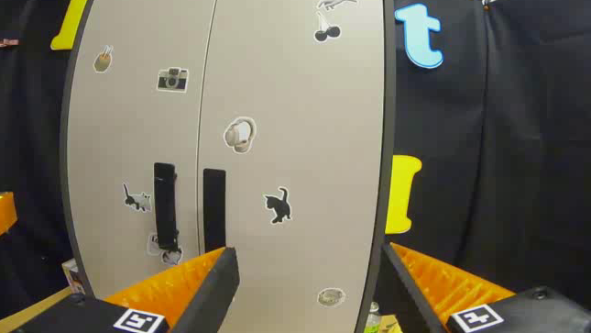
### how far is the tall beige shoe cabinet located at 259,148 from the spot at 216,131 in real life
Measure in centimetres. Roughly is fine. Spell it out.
Seven centimetres

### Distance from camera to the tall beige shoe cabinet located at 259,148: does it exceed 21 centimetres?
Yes

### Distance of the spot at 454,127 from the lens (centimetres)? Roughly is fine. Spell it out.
One hundred one centimetres

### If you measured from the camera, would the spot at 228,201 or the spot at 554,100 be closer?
The spot at 228,201

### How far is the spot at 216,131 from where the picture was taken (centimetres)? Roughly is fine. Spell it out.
Thirty-nine centimetres

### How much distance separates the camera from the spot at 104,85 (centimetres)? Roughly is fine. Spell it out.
Forty-one centimetres

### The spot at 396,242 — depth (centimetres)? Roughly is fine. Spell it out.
One hundred eight centimetres

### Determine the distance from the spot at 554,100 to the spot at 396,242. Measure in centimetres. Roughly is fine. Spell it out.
Eighty-two centimetres

